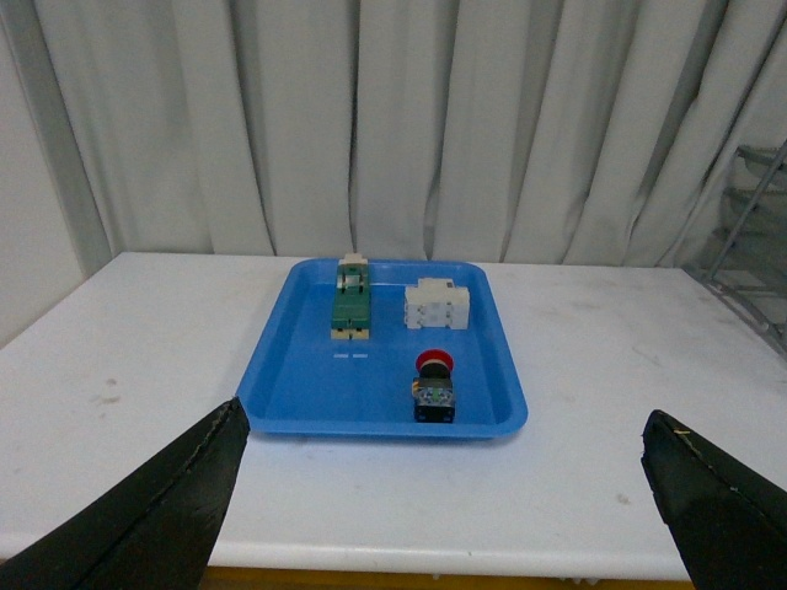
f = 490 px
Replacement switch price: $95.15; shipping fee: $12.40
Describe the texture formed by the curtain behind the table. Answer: vertical folds
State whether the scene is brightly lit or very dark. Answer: brightly lit
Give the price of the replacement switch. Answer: $95.15
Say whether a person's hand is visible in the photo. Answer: no
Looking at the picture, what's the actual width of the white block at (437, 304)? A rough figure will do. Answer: 7 cm
